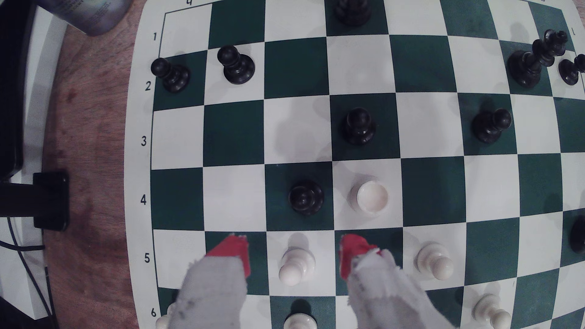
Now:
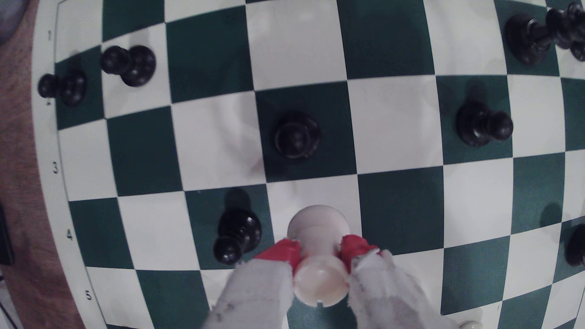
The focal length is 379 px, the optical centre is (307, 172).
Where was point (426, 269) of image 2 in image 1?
[452, 241]
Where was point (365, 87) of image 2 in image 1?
[408, 98]
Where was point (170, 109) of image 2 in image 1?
[263, 102]
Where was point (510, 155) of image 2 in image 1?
[515, 152]
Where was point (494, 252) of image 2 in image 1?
[507, 231]
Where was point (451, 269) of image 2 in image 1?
[473, 244]
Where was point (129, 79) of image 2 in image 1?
[232, 76]
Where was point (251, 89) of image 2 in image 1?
[327, 93]
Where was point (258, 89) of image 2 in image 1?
[332, 94]
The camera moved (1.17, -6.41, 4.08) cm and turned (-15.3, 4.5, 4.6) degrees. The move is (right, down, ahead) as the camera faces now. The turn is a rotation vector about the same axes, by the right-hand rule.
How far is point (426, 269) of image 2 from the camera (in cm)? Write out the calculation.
Match in image 1: (452, 241)
Lens distortion: too large to triangulate
Depth ≈ 15.8 cm
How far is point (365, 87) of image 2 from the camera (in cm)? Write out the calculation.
Match in image 1: (408, 98)
Lens distortion: small
With the camera's turn undone = (408, 98) rotated by (15.3, -4.5, -4.6) degrees = (374, -21)
Parallax in y = -21 − 87 = -108 px
Pixels from centre = -21 − 172 = -193 px
Depth = (focal length × move down − pixels from centre × move ahead) / parallax = (379 × (-6.41) − (-193) × 4.08) / (-108) = (-2429.39 − (-787.44)) / (-108) = -1641.95 / (-108) = 15.2 cm
